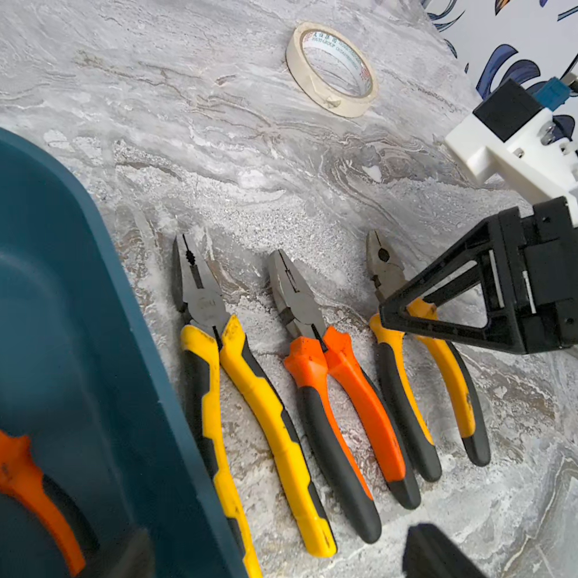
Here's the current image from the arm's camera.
Input: Is the tape roll seen at (324, 71) situated within 99 cm of the tips of the gripper's fingers, straight-line? Answer yes or no.
Output: yes
Input: Moving the yellow pliers seen at (215, 343) horizontally to reach the tape roll seen at (324, 71): right or left?
Output: right
Input: For the yellow pliers seen at (215, 343) to reach the tape roll seen at (324, 71), which vertical direction in the image does it need to move?
Output: up
Input: Will moving the gripper forward by 5 cm undershoot the yellow pliers seen at (215, 343) at the fingertips? Answer yes or no.
Output: yes
